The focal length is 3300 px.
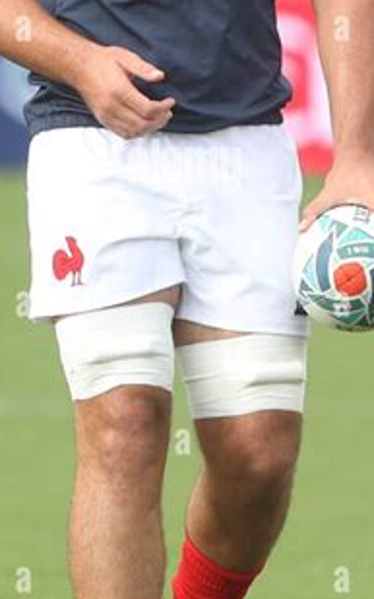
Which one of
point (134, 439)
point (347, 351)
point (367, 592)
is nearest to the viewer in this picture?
point (134, 439)

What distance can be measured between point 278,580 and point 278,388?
303 centimetres

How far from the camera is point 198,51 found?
6.89m

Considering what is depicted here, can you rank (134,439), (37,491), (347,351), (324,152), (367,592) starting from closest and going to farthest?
(134,439), (367,592), (37,491), (347,351), (324,152)

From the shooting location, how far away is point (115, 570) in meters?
6.82

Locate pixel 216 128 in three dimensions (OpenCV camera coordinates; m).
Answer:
(0.06, -0.36, 6.92)

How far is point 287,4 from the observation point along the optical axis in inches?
818

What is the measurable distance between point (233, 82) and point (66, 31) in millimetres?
386

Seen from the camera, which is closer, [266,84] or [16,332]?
[266,84]

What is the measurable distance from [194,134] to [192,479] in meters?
4.88

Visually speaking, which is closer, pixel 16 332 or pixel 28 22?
pixel 28 22

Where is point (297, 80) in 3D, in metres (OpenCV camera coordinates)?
(0.70, -1.38, 20.80)

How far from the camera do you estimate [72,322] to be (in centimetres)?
684

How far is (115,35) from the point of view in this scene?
22.6 ft

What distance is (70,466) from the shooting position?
11932 mm

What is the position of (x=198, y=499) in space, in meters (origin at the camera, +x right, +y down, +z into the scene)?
(0.03, 0.43, 7.15)

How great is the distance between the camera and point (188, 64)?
6.88 m

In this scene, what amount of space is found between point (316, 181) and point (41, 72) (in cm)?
1440

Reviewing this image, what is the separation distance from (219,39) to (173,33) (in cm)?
10

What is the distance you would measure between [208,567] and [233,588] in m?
0.07

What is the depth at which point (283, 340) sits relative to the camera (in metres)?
6.94

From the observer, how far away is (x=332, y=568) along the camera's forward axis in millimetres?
9985

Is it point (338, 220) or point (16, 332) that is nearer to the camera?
point (338, 220)
